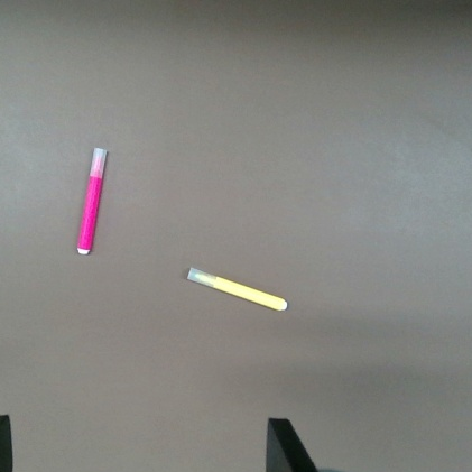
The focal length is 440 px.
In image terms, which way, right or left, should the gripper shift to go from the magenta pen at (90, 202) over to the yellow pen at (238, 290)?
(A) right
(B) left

A

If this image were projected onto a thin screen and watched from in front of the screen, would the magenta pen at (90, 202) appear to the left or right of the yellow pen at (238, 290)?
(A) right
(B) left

B

